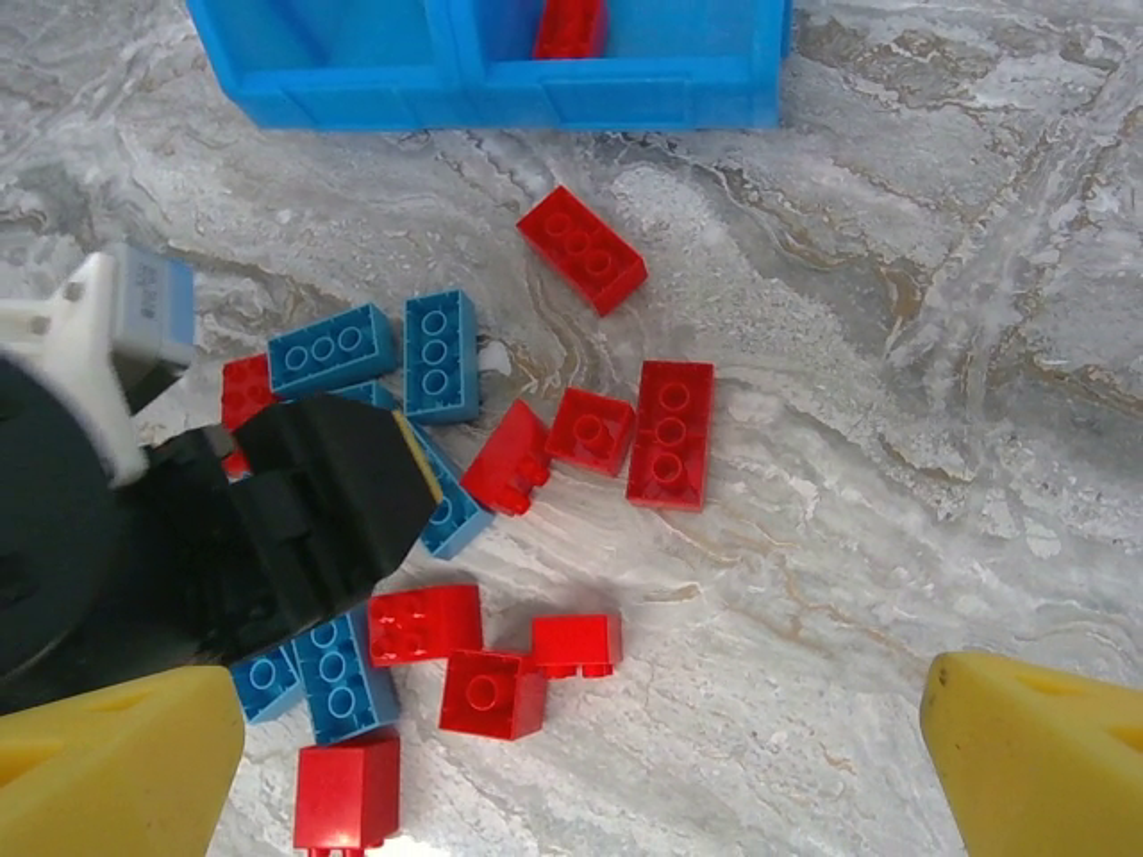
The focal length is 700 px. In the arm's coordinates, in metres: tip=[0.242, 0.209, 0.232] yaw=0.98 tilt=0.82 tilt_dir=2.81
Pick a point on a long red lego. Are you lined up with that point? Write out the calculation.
Long red lego: at (604, 268)
Going straight down, the gripper lands at: (722, 679)
Offset right in the image ≈ -0.039 m
Offset up in the image ≈ 0.192 m
Image right, in the arm's axes = (cos(yaw), sin(yaw)) = (cos(0.98), sin(0.98)) = (0.557, 0.830)
Image up, in the arm's axes = (-sin(yaw), cos(yaw)) = (-0.830, 0.557)
Move = offset right * image right + offset up * image up = -0.039 * (0.557, 0.830) + 0.192 * (-0.830, 0.557) = (-0.181, 0.075) m
Goal = tip + move = (0.242, 0.209) + (-0.181, 0.075) = (0.061, 0.284) m
Distance to move = sqrt((-0.181)^2 + 0.075^2) = 0.196 m
Lined up (within 0.02 m)? 0.196 >= 0.02, so no
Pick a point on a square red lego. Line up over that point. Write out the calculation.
Square red lego: at (593, 427)
Going straight down, the gripper lands at: (722, 679)
Offset right in the image ≈ -0.047 m
Offset up in the image ≈ 0.109 m
Image right, in the arm's axes = (cos(yaw), sin(yaw)) = (cos(0.98), sin(0.98)) = (0.557, 0.830)
Image up, in the arm's axes = (-sin(yaw), cos(yaw)) = (-0.830, 0.557)
Move = offset right * image right + offset up * image up = -0.047 * (0.557, 0.830) + 0.109 * (-0.830, 0.557) = (-0.117, 0.022) m
Goal = tip + move = (0.242, 0.209) + (-0.117, 0.022) = (0.125, 0.231) m
Distance to move = sqrt((-0.117)^2 + 0.022^2) = 0.119 m
Lined up before moving (within 0.02 m)? 0.119 >= 0.02, so no
